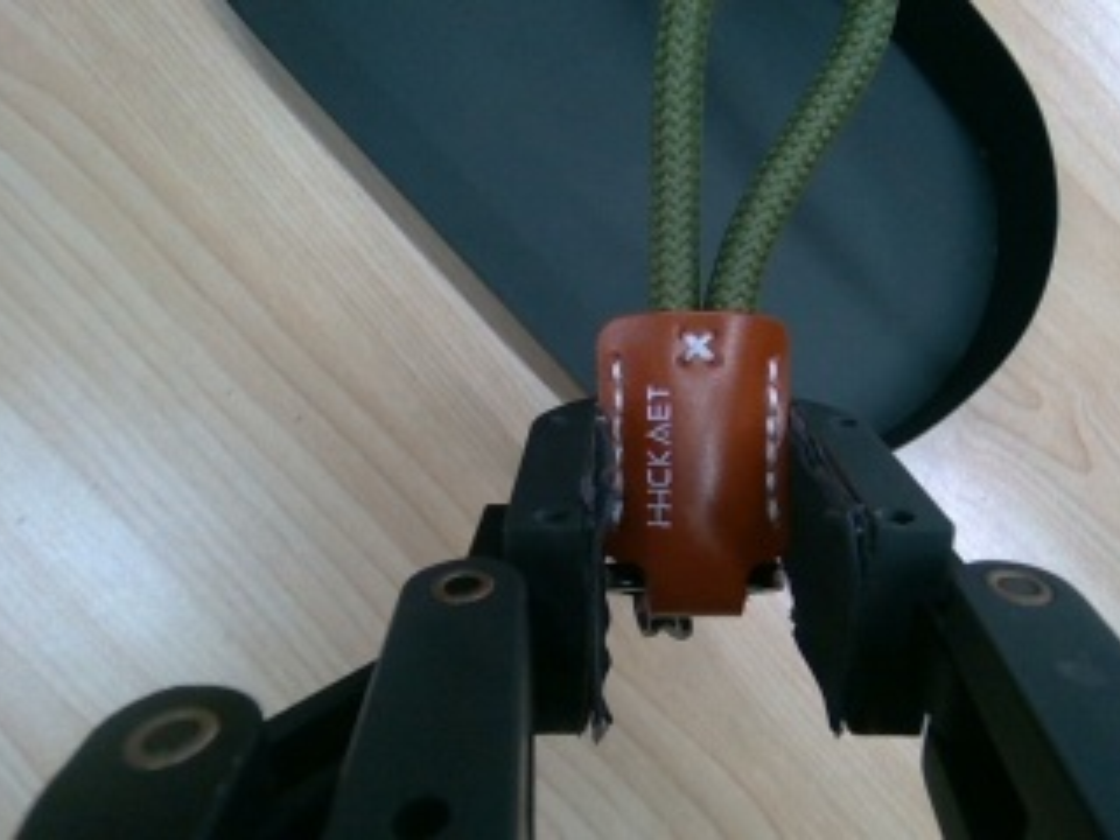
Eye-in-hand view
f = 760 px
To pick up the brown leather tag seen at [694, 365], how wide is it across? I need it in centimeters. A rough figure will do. 2 centimeters wide.
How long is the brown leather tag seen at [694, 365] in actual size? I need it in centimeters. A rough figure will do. 4 centimeters or so.
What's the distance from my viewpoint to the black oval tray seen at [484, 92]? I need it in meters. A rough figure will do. I'd estimate 0.24 meters.
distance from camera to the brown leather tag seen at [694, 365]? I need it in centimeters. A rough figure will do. It's about 9 centimeters away.
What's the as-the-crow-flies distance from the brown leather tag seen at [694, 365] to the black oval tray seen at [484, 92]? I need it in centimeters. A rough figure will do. ~18 centimeters
